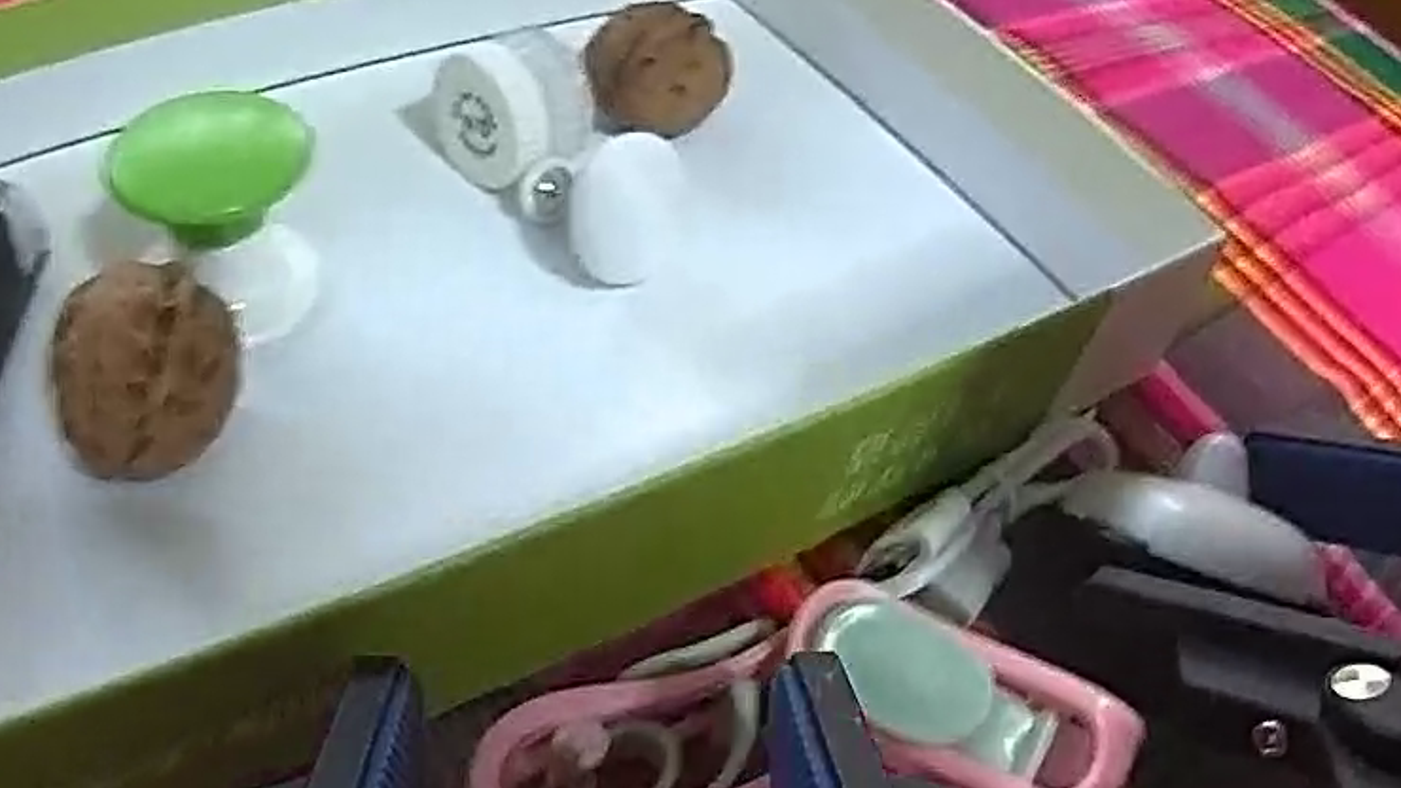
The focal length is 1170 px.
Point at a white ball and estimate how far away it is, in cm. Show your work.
Location: (631, 192)
Edges: (625, 135), (625, 285)
Size in the image = 285 - 135 = 150 px
True size ≈ 2.5 cm
Distance = focal length × true size / size in the image = 1170 × 2.5 / 150 = 19.5 cm
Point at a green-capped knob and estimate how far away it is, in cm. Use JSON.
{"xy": [199, 165], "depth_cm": 16.6}
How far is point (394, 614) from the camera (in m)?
0.12
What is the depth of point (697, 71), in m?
0.22
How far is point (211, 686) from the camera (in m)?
0.11
